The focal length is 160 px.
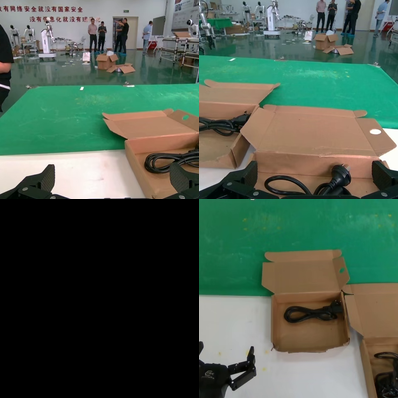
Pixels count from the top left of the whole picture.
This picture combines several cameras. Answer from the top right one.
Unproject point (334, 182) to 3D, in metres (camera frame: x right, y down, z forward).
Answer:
(0.060, 0.142, 0.270)

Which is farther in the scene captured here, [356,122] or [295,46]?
[295,46]

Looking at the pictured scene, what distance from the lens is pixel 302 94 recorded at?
0.60 meters

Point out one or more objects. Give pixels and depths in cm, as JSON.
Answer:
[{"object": "plug", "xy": [339, 176], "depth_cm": 27.6}]

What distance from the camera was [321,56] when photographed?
360.2 cm

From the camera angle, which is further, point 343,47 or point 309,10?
point 309,10

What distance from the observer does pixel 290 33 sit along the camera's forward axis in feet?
21.46

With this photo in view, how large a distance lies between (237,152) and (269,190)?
0.10m

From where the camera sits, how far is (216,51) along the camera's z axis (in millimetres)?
4038

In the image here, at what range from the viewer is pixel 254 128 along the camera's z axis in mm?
360

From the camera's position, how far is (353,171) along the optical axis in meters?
0.31

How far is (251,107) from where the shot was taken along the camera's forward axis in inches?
18.34

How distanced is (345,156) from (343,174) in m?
0.04

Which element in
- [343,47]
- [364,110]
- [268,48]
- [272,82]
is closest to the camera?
[364,110]

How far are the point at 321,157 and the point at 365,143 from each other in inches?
4.09

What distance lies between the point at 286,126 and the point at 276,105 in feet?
0.48

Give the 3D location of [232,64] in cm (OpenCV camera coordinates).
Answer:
(-36.5, -19.4, 91.1)

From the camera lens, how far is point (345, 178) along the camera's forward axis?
0.27m
